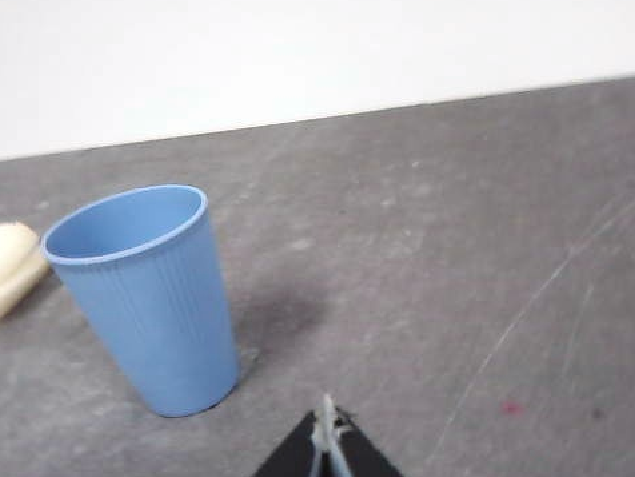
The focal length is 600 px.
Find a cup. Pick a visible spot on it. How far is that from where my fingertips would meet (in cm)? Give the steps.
Where the fingertips would meet: pixel (326, 425), depth ≈ 13.4 cm
Cup: pixel (134, 257), depth ≈ 26.3 cm
Forward = object depth - fingertip depth = 26.3 - 13.4 = 12.9 cm
Right of the fingertips ≈ -8.4 cm
Down from the fingertips ≈ -4.9 cm
Straight-line distance = √(forward² + right² + down²) = √(12.9² + (-8.4)² + (-4.9)²) = 16.2 cm
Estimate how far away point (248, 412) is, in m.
0.322
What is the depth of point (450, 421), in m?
0.289
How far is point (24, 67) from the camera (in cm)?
78.6
